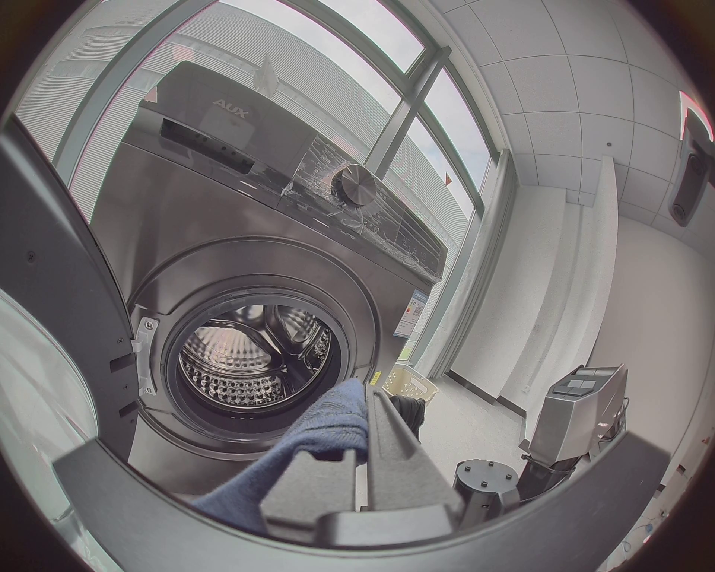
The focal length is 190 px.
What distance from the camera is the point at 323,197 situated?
232 millimetres

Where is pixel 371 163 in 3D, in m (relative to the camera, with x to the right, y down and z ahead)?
(0.086, -0.700, 1.013)

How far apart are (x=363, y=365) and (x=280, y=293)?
0.804ft

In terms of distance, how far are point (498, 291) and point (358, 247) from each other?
2223mm

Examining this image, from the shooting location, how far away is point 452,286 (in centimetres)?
178.8

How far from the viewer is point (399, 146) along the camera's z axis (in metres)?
0.993

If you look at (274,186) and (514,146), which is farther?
(514,146)

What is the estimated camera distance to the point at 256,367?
529 millimetres

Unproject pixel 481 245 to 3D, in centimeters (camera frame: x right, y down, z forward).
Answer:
(117.9, -36.0, 161.7)

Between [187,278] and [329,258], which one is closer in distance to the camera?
[187,278]

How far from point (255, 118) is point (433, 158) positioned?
59.14 inches

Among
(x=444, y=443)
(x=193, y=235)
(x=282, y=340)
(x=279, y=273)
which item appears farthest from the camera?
(x=444, y=443)

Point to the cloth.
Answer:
[327, 424]

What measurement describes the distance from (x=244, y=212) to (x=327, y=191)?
0.104m

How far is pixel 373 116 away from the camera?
0.998 metres

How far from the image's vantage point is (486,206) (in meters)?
1.689

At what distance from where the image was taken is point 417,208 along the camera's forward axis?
4.379 ft

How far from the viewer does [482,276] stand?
1.740 m
